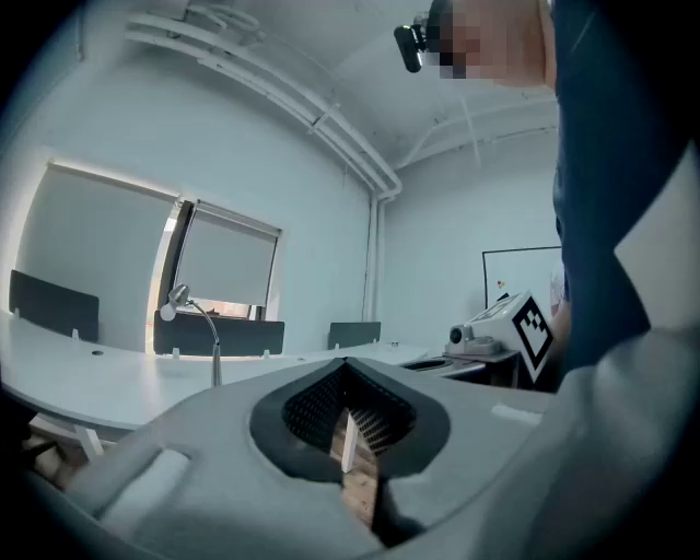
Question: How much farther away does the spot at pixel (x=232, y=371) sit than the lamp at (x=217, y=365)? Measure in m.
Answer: 0.25 meters.

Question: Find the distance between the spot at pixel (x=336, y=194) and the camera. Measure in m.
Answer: 1.74 meters.

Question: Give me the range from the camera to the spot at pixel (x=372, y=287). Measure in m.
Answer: 1.98 meters.

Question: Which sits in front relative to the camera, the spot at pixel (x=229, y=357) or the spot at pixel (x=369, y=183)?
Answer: The spot at pixel (x=229, y=357).

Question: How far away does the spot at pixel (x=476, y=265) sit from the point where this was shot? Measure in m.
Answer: 1.55 meters.

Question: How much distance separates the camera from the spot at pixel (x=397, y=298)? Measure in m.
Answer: 2.00 meters.

